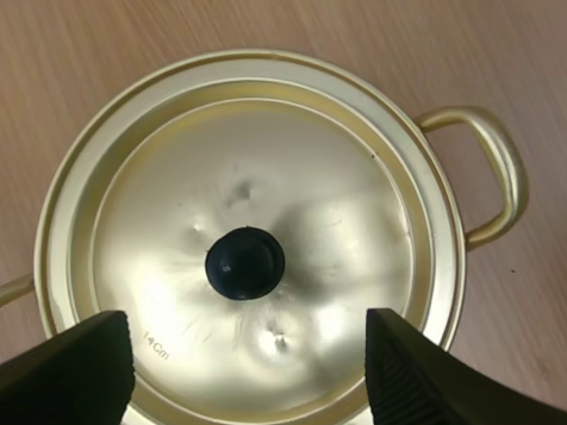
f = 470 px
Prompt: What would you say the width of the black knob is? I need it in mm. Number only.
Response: 28

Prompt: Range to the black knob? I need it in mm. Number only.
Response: 159

